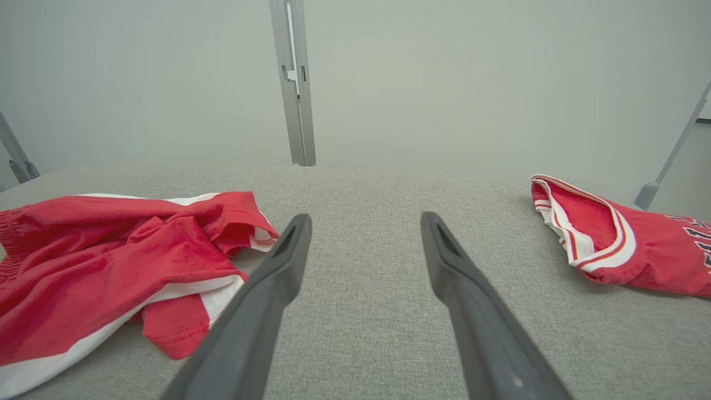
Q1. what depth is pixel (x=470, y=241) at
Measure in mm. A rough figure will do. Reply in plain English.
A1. Around 288 mm.

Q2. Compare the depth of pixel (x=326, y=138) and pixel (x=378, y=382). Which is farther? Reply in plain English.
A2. That would be pixel (x=326, y=138).

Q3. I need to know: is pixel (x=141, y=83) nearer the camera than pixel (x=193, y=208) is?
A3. no

